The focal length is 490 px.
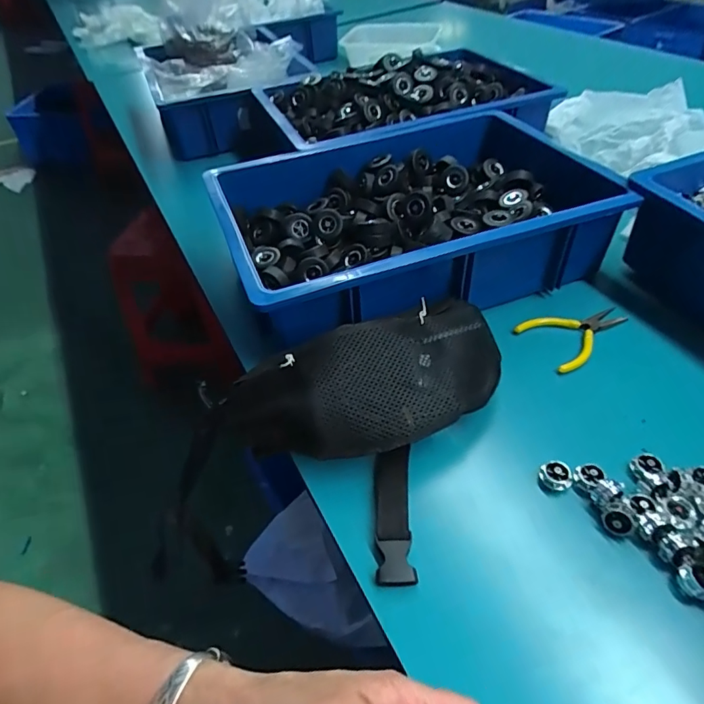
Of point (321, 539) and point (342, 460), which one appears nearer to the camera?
point (342, 460)

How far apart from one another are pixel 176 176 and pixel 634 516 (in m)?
1.024

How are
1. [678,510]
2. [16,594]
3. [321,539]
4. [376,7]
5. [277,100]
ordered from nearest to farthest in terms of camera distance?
[16,594] < [678,510] < [321,539] < [277,100] < [376,7]

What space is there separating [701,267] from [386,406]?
14.88 inches

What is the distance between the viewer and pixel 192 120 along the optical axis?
88.2 centimetres

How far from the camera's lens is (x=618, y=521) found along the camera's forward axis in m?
0.377

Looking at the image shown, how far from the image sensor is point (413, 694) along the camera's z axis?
0.764ft

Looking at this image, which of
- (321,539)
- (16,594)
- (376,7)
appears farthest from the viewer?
(376,7)

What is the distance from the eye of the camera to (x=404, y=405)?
1.359ft

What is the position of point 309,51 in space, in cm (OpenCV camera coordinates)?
(-11.0, -78.0, 127.2)

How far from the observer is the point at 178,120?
2.914ft

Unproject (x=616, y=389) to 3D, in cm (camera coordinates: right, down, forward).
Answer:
(28.1, 4.0, 52.1)

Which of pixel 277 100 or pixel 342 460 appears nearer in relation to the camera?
pixel 342 460

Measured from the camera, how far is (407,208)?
0.604 metres

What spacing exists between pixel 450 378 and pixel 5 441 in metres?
1.450

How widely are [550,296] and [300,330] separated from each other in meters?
0.308

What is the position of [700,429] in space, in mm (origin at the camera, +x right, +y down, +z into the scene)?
(352, 78, 495)

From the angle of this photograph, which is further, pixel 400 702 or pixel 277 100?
pixel 277 100

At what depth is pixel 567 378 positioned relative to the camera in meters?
0.527

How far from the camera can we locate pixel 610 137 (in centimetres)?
78.6

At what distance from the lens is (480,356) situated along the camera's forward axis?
1.546 ft

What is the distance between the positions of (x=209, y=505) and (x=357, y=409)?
3.084ft

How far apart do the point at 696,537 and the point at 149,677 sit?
373mm
